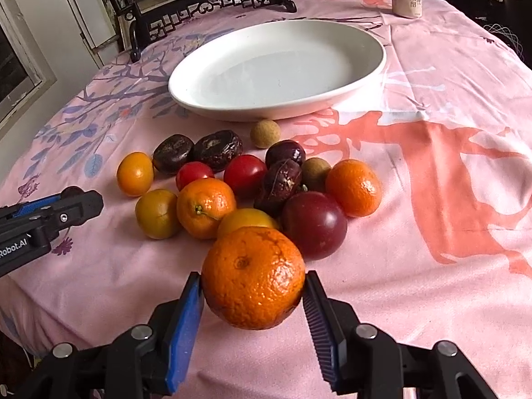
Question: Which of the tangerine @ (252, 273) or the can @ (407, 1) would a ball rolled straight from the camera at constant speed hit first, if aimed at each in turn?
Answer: The tangerine

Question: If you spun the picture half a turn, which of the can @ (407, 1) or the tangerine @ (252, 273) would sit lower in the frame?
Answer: The can

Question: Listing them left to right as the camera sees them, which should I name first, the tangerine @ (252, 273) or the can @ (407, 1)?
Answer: The tangerine

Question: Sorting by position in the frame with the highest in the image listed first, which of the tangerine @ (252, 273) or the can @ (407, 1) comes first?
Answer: The can

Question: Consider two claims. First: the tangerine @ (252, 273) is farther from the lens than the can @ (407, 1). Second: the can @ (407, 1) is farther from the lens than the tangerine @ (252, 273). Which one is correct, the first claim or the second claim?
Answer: The second claim

